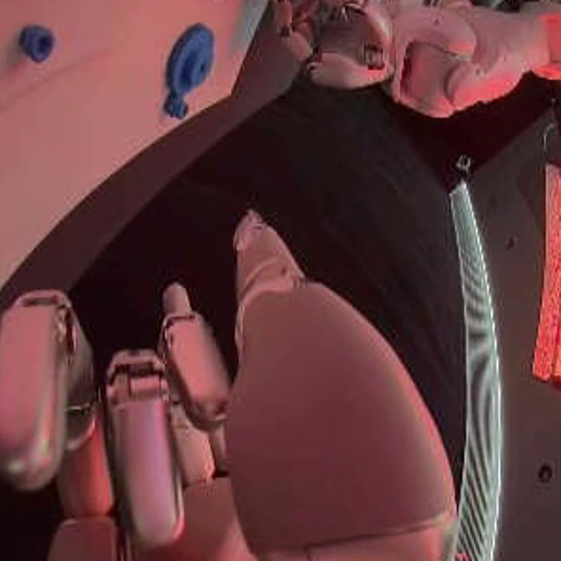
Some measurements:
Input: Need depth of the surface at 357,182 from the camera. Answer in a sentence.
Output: Along the camera's viewing axis, the surface at 357,182 is 125.9 cm out.
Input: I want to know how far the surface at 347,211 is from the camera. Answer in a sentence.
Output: The photo places the surface at 347,211 at a depth of 110.9 cm.
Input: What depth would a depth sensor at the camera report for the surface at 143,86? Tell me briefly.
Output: The depth of the surface at 143,86 is 18.3 cm.
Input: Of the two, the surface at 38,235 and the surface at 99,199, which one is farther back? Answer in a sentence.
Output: Seen from the camera, of the surface at 38,235 and the surface at 99,199 the further one is the surface at 99,199.
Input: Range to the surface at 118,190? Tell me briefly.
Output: The surface at 118,190 is at a depth of 25.1 cm.
